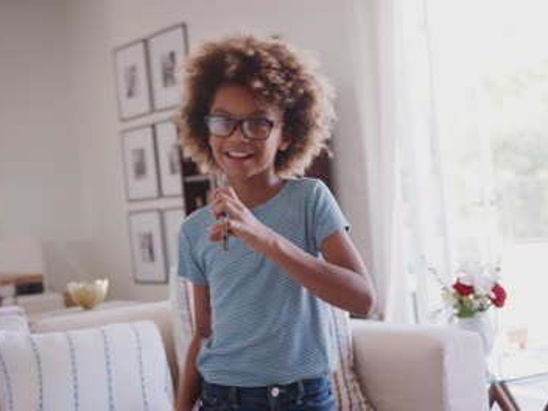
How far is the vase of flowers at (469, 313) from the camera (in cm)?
269.9
